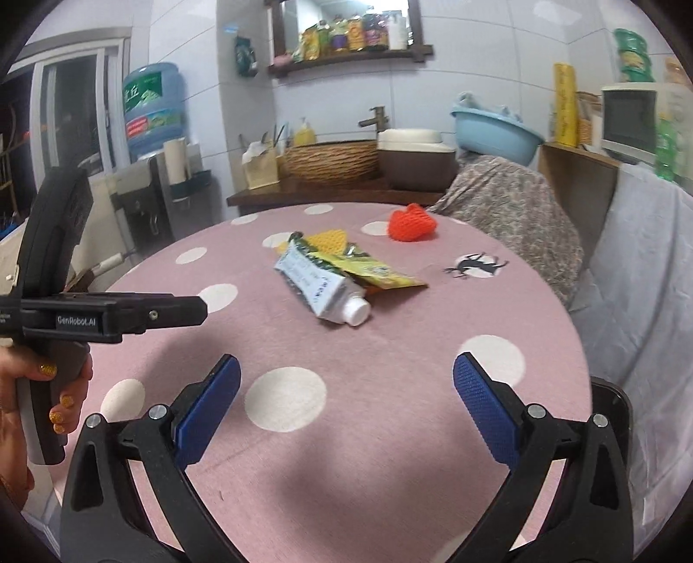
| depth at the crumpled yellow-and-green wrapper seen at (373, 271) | 28.7 centimetres |
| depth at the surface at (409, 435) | 16.9 centimetres |
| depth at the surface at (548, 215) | 63.4 centimetres |
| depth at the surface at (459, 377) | 10.5 centimetres |
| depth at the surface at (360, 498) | 13.0 centimetres |
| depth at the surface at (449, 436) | 16.3 centimetres |
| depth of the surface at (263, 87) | 99.0 centimetres |
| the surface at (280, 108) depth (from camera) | 111.1 centimetres |
